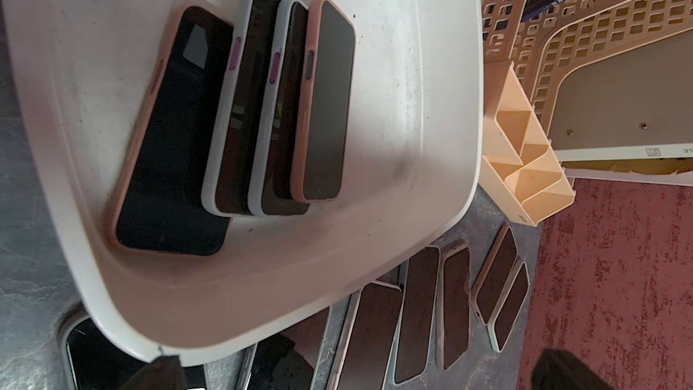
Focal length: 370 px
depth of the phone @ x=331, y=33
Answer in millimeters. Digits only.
299
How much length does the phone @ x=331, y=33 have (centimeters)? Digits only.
14.7
